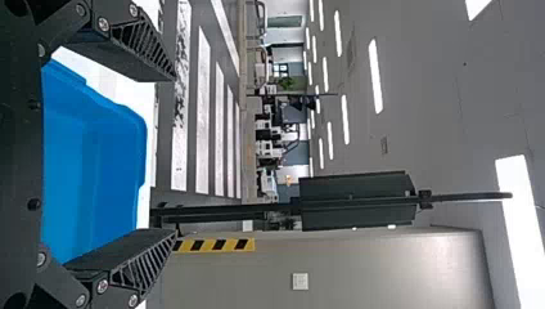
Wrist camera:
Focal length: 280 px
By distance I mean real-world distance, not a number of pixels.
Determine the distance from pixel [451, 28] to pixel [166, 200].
about 310.1 cm
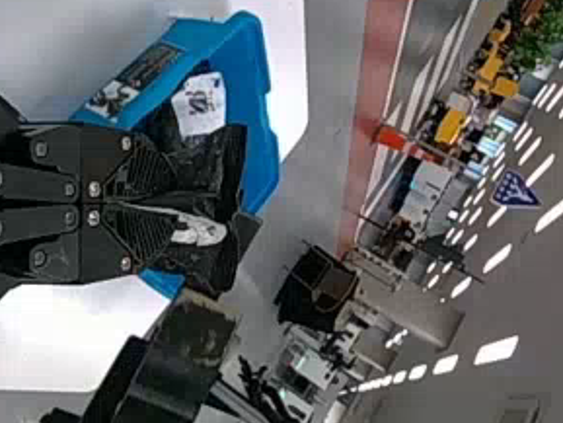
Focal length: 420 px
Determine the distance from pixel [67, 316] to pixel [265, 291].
about 403.0 cm
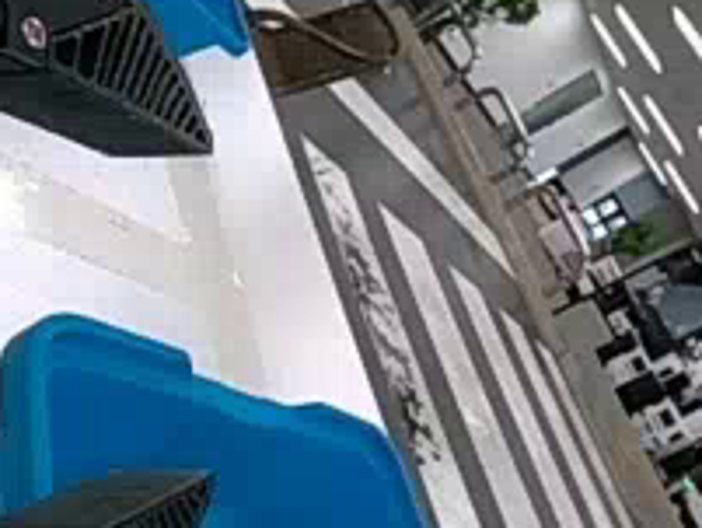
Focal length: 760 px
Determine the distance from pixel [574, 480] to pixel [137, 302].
about 471.1 cm
